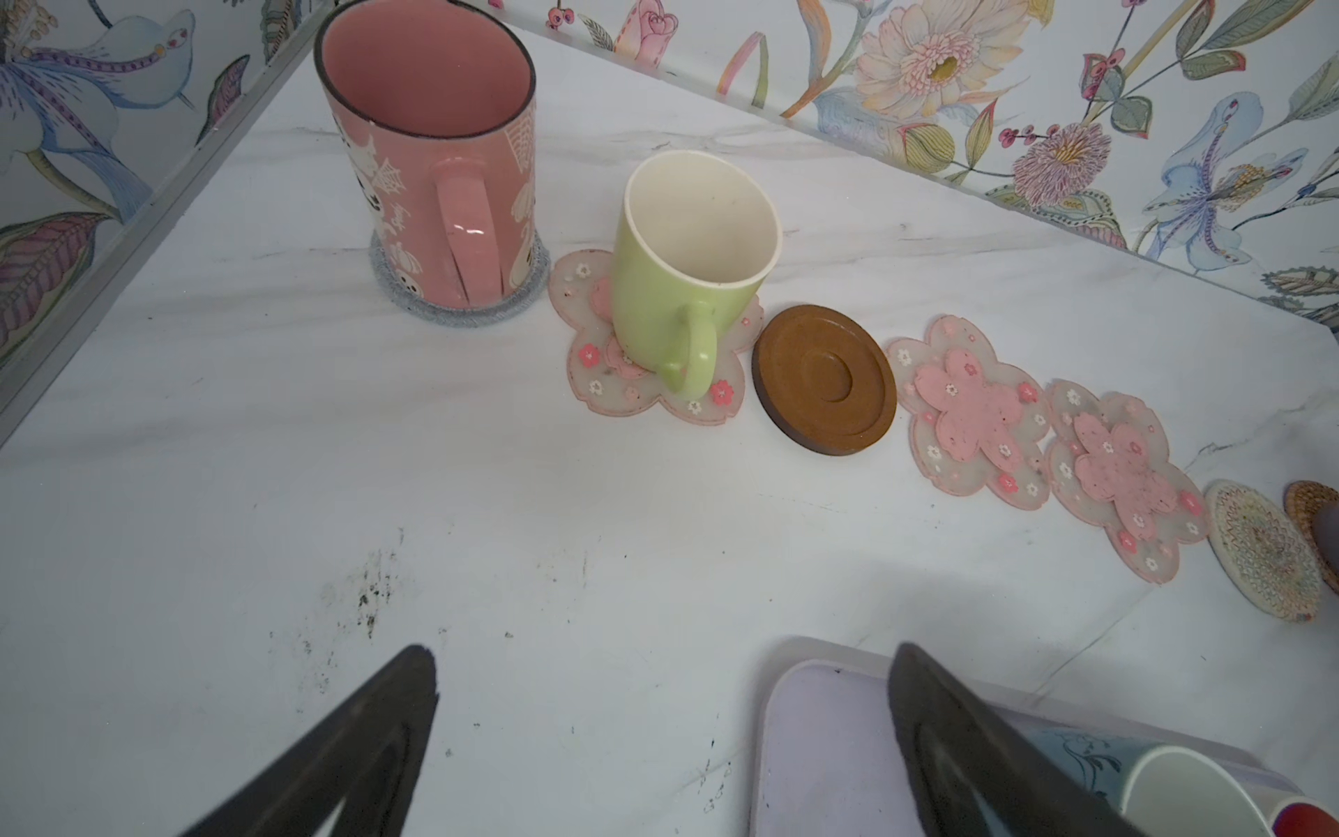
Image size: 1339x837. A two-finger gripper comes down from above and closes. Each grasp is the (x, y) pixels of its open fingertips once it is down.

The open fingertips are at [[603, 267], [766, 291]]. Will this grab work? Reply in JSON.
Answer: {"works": true}

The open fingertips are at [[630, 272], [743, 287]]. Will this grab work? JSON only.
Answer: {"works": false, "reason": "too_narrow"}

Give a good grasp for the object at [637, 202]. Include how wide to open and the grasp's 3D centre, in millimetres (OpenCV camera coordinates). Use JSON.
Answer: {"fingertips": [[605, 227], [752, 319]], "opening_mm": 90, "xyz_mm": [9, -66, 250]}

